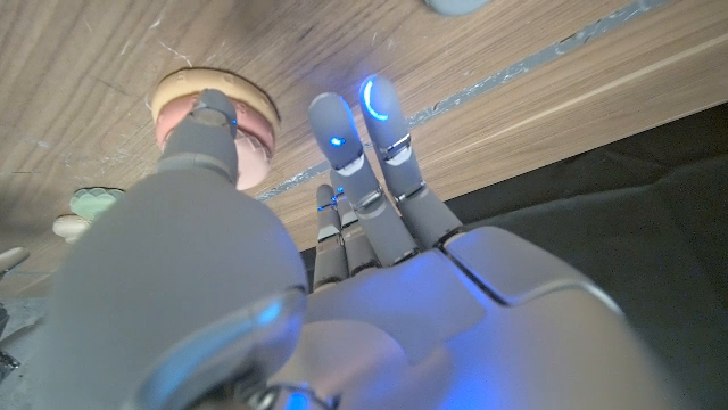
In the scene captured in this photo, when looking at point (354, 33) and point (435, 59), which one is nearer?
point (354, 33)

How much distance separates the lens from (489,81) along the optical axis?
0.238 m

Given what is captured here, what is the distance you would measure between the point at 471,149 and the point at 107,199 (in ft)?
1.417

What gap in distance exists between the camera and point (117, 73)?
0.565 feet

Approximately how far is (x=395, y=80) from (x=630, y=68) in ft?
0.811

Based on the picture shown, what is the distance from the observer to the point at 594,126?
343mm

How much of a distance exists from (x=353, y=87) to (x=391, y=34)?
49mm

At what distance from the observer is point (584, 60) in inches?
9.28

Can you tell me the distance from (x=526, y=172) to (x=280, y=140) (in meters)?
0.411

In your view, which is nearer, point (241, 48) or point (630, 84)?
point (241, 48)

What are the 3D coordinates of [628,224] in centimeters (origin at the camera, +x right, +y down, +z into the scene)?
(38.3, 1.8, 36.1)

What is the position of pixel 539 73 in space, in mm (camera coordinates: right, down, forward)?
(172, -119, 240)

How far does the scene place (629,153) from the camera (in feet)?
1.270

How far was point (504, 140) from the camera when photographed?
334mm

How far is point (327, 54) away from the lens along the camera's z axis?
187 mm

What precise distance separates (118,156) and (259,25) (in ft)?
0.631

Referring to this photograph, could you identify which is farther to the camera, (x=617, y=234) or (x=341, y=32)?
(x=617, y=234)

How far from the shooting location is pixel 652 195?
14.22 inches

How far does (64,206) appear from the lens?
11.64 inches

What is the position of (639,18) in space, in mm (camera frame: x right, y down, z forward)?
(229, -143, 207)

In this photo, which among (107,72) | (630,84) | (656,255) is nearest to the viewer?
(107,72)

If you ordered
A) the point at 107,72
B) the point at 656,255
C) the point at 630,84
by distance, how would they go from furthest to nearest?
the point at 656,255 → the point at 630,84 → the point at 107,72

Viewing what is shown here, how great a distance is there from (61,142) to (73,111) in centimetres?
4.7
